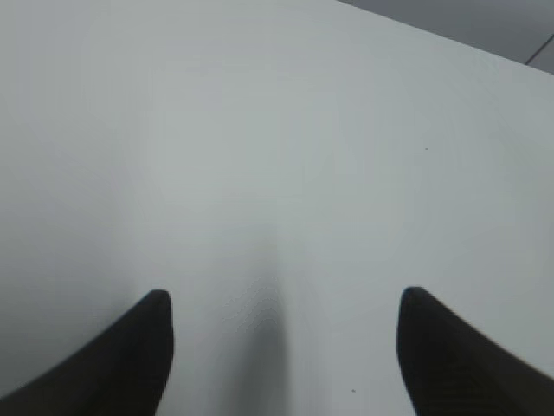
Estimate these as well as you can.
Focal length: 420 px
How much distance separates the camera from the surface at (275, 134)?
Its depth is about 25.0 cm.
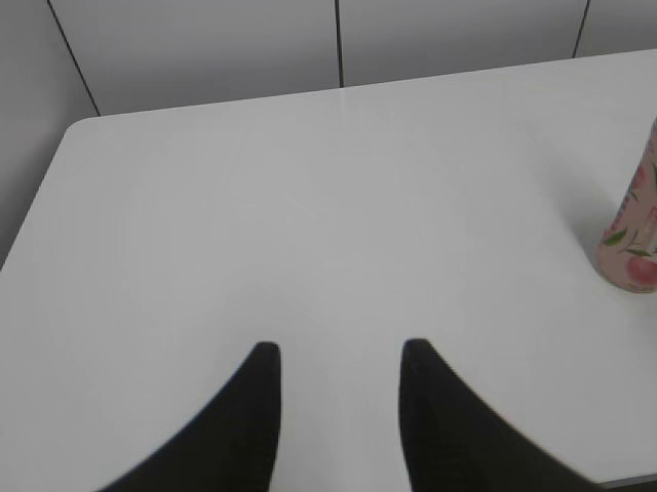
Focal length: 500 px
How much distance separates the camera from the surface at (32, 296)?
Its depth is about 47.9 cm.
